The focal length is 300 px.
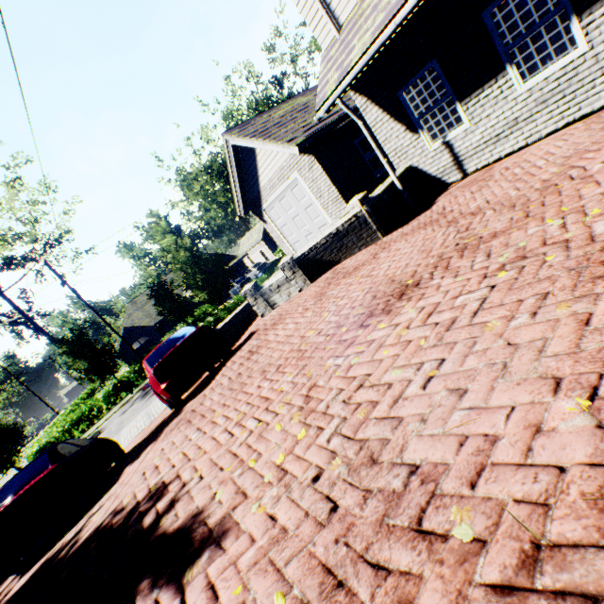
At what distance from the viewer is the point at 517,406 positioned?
5.91 ft

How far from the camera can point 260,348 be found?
6.02 meters

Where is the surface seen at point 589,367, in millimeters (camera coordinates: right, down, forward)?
(1655, 378, 1739)

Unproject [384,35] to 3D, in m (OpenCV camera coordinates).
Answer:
(1.49, -4.82, 5.46)

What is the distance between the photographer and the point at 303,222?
1269 cm

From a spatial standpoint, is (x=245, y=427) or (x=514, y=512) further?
(x=245, y=427)

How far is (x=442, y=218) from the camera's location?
19.3 feet

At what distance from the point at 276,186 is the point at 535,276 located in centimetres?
1098

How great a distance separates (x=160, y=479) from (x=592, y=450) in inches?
180

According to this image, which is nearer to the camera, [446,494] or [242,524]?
[446,494]

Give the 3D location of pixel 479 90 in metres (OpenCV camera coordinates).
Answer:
(3.68, -4.39, 6.25)

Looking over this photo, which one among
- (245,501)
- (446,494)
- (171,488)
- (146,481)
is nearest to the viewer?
(446,494)

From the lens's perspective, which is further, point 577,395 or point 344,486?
point 344,486

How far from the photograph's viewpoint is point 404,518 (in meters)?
1.65

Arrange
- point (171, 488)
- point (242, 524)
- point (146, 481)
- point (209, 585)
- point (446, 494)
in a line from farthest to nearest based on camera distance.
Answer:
point (146, 481), point (171, 488), point (242, 524), point (209, 585), point (446, 494)

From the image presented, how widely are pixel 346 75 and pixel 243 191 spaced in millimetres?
7947

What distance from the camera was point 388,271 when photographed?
505 cm

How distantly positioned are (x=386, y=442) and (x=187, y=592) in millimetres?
1832

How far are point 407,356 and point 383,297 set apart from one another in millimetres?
1545

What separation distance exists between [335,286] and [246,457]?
3.71 metres

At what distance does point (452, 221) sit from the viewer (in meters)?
5.33

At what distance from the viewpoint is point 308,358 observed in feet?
13.6

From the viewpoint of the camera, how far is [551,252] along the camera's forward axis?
2.84 meters
